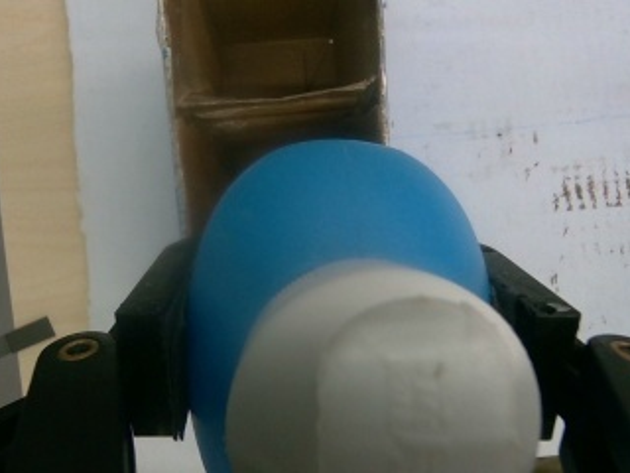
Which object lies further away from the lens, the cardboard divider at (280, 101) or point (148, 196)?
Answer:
I'd go with point (148, 196).
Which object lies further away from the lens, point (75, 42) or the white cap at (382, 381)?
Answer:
I'd go with point (75, 42).
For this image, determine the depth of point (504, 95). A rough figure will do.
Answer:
Looks like 0.38m.
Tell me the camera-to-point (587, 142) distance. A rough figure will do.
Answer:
0.39m or so.
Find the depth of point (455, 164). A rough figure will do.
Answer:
0.38m.
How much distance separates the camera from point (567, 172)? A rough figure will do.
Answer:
Its depth is about 0.39m.
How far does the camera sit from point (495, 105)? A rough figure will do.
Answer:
Somewhere near 0.38m.
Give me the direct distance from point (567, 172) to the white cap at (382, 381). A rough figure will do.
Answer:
Around 0.41m, point to point.
